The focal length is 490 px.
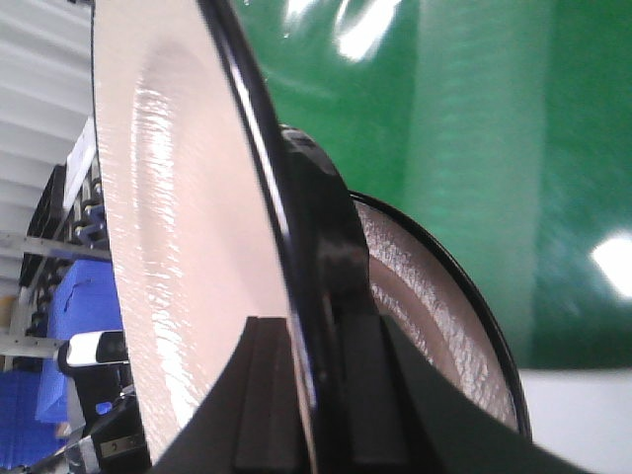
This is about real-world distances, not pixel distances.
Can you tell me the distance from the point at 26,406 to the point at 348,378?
2224 millimetres

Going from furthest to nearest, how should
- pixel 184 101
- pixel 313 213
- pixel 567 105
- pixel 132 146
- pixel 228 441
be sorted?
pixel 567 105, pixel 132 146, pixel 184 101, pixel 313 213, pixel 228 441

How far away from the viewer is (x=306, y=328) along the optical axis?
0.082 meters

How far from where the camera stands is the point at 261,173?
90mm

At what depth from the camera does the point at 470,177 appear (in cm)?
47.2

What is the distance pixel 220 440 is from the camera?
7.1 cm

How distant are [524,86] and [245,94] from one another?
424 millimetres

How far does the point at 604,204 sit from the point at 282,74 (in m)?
0.518

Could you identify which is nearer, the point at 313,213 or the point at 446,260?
the point at 313,213

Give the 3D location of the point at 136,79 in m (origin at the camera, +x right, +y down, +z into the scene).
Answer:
(-0.072, -0.058, 0.199)

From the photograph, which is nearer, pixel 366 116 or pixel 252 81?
pixel 252 81

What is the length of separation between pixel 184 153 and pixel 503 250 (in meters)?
0.317

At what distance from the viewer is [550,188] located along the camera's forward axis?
402 millimetres

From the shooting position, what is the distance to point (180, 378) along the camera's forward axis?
21.6 cm

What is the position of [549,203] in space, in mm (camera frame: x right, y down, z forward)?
(190, -15, 399)

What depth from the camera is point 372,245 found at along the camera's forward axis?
21.9 cm

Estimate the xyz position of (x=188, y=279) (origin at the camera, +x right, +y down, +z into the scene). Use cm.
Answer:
(-5.6, 2.6, 21.5)

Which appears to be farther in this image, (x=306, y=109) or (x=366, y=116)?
(x=306, y=109)

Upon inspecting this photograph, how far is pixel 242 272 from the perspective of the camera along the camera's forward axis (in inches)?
6.53

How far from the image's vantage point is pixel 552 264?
38.6cm

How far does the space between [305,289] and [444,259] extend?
0.119 metres

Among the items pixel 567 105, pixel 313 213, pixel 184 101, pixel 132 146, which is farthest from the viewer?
pixel 567 105

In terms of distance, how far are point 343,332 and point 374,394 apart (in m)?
0.017
